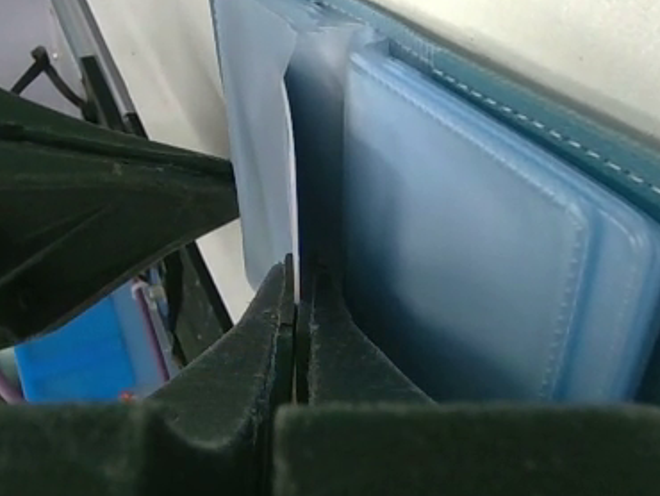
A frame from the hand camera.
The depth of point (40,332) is 8.4 in.
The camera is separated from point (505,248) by 3.7 in.
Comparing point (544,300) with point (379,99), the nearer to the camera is point (544,300).
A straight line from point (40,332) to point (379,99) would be 5.8 in long.
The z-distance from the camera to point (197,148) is 10.6 in.
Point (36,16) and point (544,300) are 26.5 in apart.
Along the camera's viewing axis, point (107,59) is 16.3 in out.
